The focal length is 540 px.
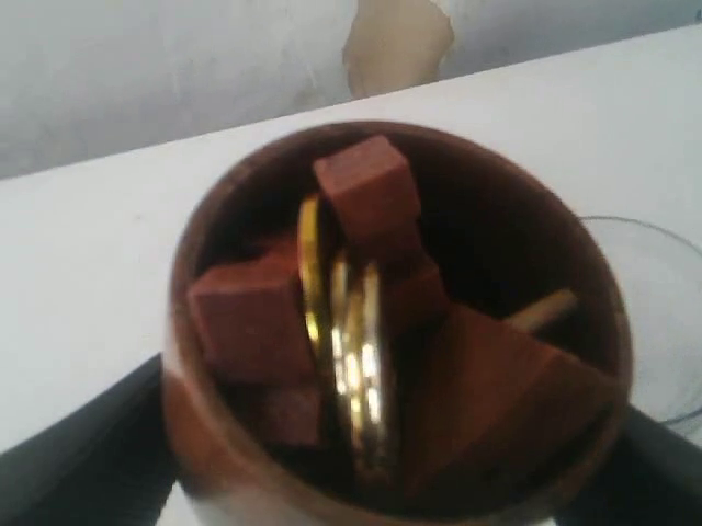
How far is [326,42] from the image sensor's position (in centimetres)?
56.3

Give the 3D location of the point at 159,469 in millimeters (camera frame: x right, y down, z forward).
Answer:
(-35, 42, 100)

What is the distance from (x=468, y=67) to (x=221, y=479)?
0.580 metres

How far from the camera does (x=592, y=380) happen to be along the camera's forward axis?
7.3 cm

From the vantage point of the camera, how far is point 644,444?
0.263 ft

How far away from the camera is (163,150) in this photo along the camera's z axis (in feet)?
1.946

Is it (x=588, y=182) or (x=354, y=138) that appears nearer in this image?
(x=354, y=138)

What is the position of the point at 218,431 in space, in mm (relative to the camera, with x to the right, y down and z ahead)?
(-15, 22, 64)

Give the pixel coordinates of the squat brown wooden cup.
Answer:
(218, 438)

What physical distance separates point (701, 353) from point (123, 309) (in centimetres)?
42.9

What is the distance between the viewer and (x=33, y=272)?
52.4 centimetres

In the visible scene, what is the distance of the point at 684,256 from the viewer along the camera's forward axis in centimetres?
37.1

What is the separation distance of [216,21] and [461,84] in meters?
0.251

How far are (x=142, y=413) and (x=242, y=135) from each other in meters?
0.511

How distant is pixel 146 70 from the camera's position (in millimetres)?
578

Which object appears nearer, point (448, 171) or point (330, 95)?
point (448, 171)

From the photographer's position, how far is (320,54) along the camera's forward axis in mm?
573

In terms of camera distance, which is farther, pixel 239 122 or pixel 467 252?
pixel 239 122
